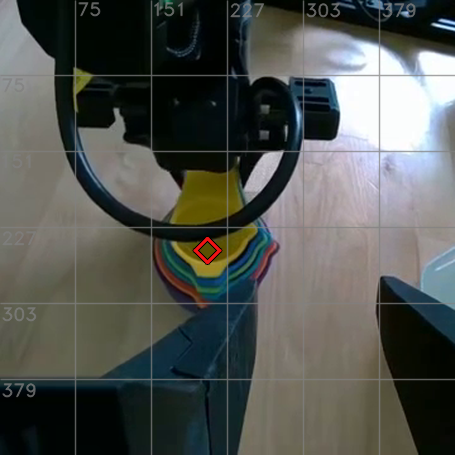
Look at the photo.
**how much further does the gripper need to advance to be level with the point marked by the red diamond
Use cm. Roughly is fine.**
15 centimeters

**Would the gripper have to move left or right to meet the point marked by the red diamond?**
left

